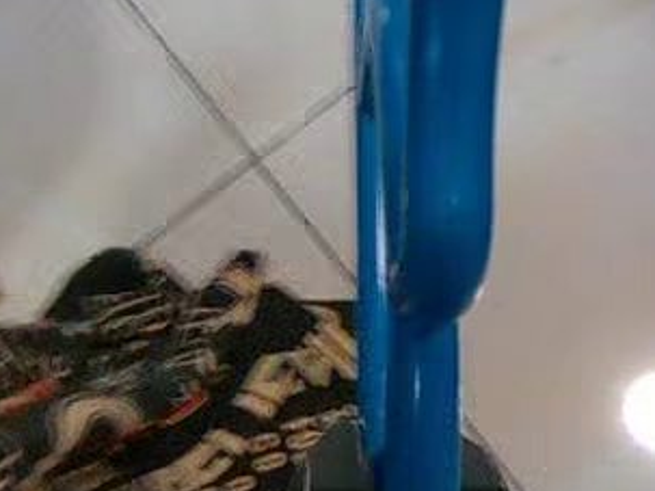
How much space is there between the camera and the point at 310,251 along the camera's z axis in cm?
75.4

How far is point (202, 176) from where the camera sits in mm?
789

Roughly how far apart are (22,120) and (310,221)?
29.6 cm

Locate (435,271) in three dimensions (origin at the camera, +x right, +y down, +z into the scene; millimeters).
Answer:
(7, 2, 60)

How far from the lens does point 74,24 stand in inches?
33.20

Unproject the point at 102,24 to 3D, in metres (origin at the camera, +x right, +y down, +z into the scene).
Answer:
(-0.214, -0.209, 0.839)

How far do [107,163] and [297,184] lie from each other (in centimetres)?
17.9

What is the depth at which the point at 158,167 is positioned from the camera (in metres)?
0.797

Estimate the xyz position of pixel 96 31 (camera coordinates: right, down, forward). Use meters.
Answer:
(-0.220, -0.203, 0.838)

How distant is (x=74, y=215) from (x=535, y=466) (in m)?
0.453

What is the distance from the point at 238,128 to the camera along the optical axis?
79.6cm

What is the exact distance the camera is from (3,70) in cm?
84.1

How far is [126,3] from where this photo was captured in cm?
84.2

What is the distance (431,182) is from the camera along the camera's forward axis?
5.9 centimetres

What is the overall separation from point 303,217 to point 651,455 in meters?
0.338

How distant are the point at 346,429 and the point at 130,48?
785mm

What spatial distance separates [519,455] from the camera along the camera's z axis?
26.47 inches
